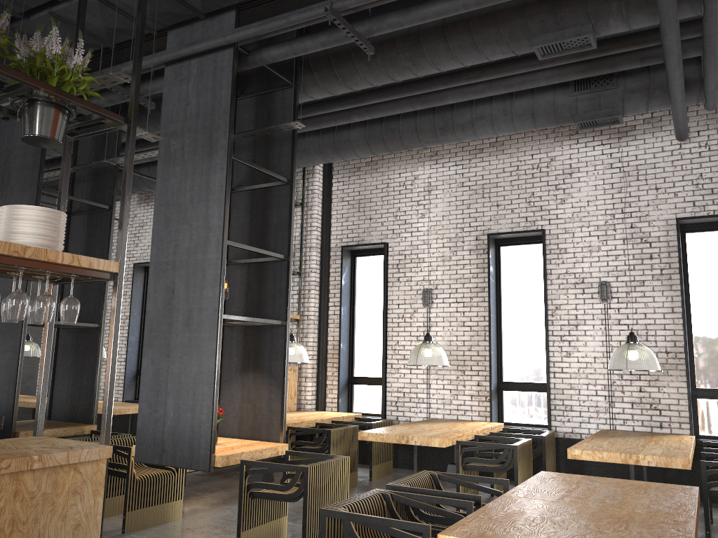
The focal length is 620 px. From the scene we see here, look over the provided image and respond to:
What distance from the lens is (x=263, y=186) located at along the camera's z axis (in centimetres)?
628

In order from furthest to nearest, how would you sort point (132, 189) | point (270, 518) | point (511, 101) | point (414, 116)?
point (132, 189), point (414, 116), point (511, 101), point (270, 518)

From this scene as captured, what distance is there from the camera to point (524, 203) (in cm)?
874

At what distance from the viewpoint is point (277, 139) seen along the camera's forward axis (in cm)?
634

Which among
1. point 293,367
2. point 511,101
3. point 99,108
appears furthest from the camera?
point 293,367

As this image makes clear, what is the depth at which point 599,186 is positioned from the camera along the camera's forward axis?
27.1 ft

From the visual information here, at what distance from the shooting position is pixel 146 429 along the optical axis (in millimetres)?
5240

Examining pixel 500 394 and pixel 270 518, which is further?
pixel 500 394

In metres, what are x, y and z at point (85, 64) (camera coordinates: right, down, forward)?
(-1.56, -1.10, 3.54)

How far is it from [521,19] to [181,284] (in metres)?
3.69

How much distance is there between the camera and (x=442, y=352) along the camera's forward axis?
7427 millimetres

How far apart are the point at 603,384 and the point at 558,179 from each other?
2.78 meters

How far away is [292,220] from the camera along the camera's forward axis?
6.05 meters

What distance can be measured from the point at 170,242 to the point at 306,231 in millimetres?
4751

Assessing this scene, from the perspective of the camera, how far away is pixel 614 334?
311 inches

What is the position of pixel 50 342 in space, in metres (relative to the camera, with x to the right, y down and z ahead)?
(-1.85, 0.52, 3.72)

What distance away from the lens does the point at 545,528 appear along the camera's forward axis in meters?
2.90

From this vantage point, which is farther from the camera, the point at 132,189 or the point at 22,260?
the point at 132,189

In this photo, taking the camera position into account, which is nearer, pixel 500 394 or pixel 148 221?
pixel 500 394

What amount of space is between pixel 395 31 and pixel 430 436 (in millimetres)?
4056

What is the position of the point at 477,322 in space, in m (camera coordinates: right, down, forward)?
(1.68, 0.94, 8.80)

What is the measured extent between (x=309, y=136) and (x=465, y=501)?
603cm

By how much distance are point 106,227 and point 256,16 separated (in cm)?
306
